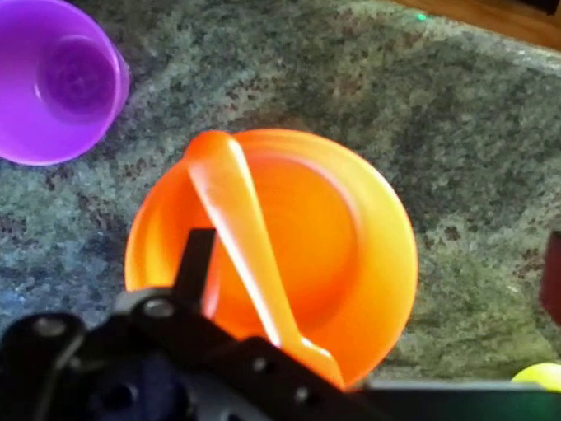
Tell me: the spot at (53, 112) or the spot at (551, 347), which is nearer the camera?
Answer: Depth-wise, of the spot at (53, 112) and the spot at (551, 347), the nearer is the spot at (53, 112).
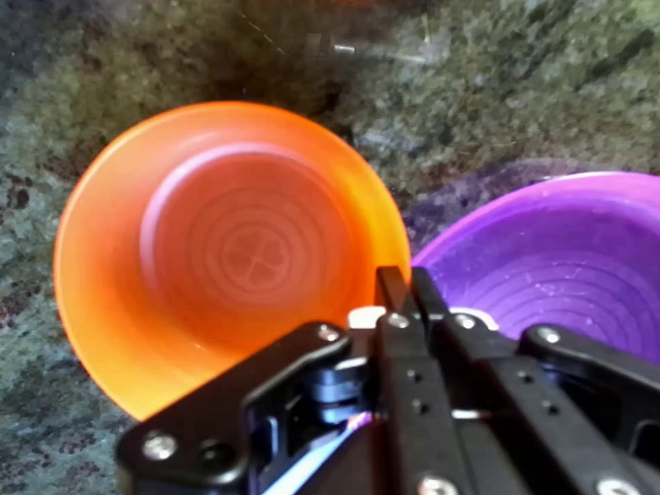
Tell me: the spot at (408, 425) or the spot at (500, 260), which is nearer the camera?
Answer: Depth-wise, of the spot at (408, 425) and the spot at (500, 260), the nearer is the spot at (408, 425).
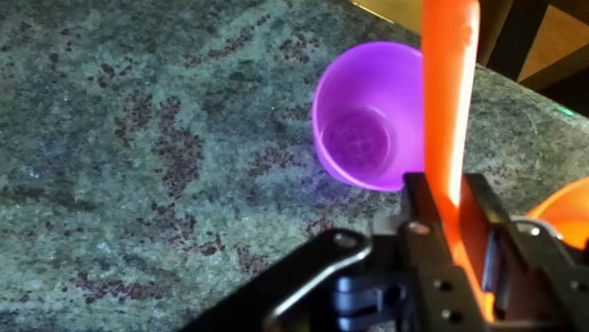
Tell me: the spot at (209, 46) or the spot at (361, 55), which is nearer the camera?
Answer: Depth-wise, of the spot at (209, 46) and the spot at (361, 55), the nearer is the spot at (361, 55).
